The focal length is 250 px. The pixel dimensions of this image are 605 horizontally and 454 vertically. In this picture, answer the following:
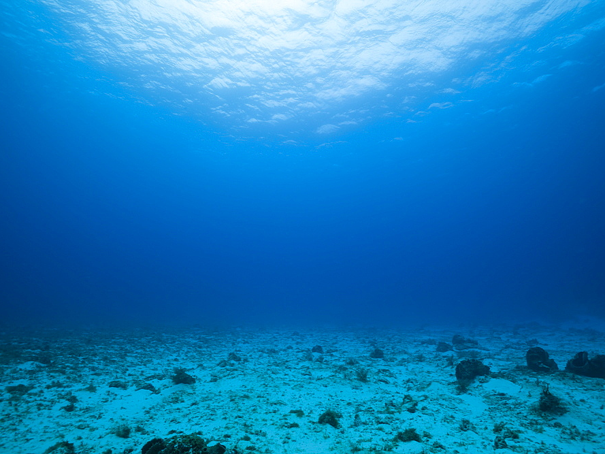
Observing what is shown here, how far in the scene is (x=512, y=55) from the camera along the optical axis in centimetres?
2161

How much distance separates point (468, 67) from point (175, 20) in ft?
83.4

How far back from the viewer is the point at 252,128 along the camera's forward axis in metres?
35.1

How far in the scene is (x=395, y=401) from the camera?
588 centimetres

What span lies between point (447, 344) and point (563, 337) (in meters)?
9.35

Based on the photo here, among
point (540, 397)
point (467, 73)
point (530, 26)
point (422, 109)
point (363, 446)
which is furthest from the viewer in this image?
point (422, 109)

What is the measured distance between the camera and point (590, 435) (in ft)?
13.2

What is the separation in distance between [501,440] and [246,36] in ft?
84.6

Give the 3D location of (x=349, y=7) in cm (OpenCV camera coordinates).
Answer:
(337, -1548, 1747)

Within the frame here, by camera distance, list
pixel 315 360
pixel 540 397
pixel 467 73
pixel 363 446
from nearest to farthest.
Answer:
pixel 363 446
pixel 540 397
pixel 315 360
pixel 467 73

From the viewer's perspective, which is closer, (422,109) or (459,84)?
(459,84)

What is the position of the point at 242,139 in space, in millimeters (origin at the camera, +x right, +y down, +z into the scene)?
(-9191, -13624, 39012)

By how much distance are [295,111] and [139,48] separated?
15622 mm

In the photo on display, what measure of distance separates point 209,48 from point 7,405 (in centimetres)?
2465

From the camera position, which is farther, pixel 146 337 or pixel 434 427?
pixel 146 337

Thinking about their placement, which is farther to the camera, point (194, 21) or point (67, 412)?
point (194, 21)

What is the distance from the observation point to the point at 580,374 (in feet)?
21.9

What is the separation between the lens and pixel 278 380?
7.57 metres

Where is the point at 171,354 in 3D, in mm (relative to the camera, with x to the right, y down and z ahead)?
(-5475, 5351, 10613)

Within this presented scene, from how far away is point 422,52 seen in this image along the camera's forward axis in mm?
21133

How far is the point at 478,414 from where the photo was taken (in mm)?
5009

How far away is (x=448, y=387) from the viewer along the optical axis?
656 centimetres

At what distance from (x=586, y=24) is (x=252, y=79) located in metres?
27.9
